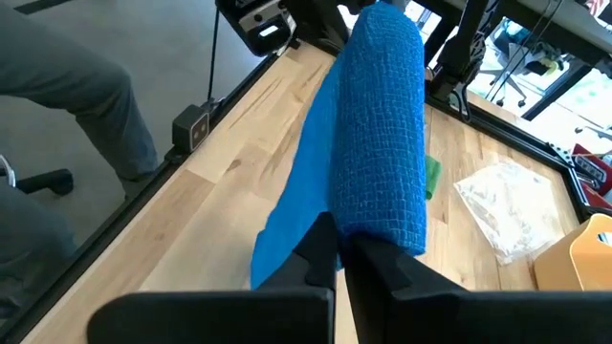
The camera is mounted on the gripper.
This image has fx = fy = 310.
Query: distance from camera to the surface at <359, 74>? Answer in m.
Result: Approximately 0.110 metres.
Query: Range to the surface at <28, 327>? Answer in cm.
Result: Approximately 26.0 centimetres.
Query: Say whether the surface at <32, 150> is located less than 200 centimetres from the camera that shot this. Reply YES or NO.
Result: YES.
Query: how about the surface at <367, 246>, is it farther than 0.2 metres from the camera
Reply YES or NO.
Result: NO.
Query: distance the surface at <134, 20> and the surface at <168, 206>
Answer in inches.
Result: Approximately 73.0 inches.
